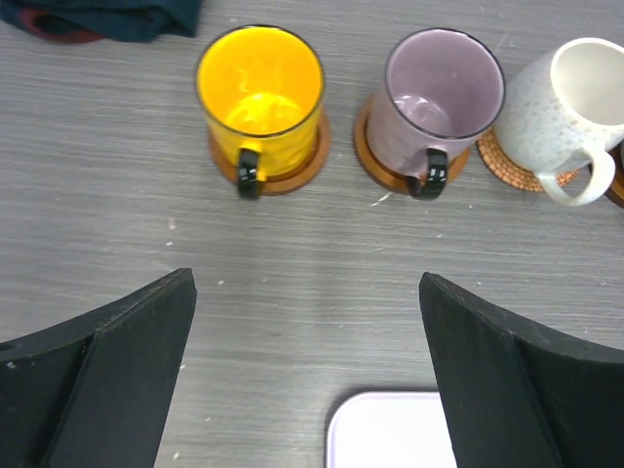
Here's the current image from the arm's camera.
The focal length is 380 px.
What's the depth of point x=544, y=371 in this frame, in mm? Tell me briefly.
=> The estimated depth of point x=544, y=371 from the camera is 70 mm.
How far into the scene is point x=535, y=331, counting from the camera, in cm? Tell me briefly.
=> The range from the camera to point x=535, y=331 is 9 cm.
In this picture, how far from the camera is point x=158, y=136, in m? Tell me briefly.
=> In this image, the depth of point x=158, y=136 is roughly 0.34 m.
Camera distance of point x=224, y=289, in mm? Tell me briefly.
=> The z-distance from the camera to point x=224, y=289 is 318 mm.
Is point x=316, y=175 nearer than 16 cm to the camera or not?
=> no
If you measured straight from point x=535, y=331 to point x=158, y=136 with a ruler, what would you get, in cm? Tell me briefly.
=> In the real scene, point x=535, y=331 and point x=158, y=136 are separated by 34 cm, point to point.
